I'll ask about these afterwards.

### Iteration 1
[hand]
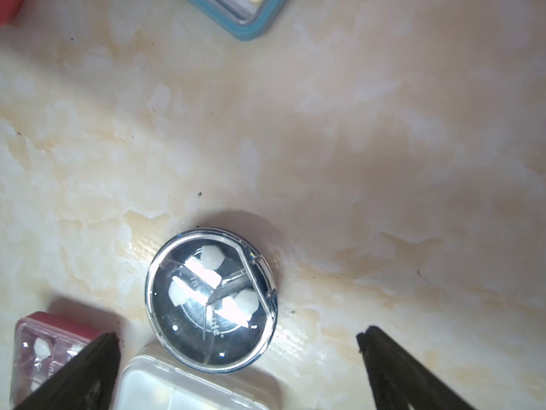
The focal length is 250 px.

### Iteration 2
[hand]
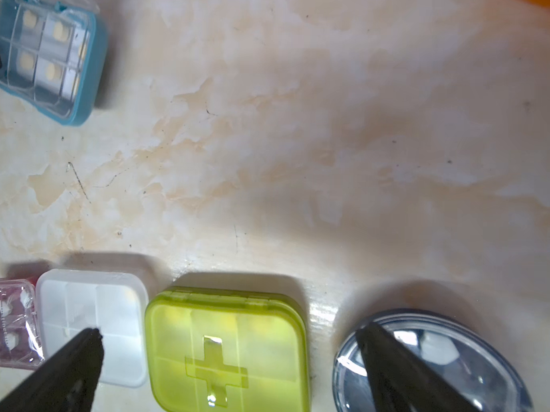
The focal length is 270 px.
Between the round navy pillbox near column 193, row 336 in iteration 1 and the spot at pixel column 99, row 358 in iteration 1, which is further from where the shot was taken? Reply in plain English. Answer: The round navy pillbox near column 193, row 336 in iteration 1, I'd say.
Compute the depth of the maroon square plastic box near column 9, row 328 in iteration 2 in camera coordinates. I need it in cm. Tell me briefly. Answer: Estimated at 19.5cm.
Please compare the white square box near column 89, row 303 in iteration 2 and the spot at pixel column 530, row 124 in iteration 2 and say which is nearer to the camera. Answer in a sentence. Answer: The nearer one is the spot at pixel column 530, row 124 in iteration 2.
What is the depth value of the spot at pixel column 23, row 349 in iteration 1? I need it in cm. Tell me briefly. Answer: About 14.9cm.
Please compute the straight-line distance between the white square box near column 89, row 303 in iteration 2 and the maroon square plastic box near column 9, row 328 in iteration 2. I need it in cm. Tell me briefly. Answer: 10.0cm or so.
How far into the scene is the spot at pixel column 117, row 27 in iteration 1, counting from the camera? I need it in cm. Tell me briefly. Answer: About 14.7cm.
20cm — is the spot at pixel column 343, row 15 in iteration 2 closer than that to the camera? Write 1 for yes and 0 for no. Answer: 1
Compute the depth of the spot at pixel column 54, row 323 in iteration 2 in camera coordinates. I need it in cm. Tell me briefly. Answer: Around 17.9cm.
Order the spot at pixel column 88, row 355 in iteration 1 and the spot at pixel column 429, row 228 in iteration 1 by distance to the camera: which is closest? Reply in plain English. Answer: Going with the spot at pixel column 88, row 355 in iteration 1.
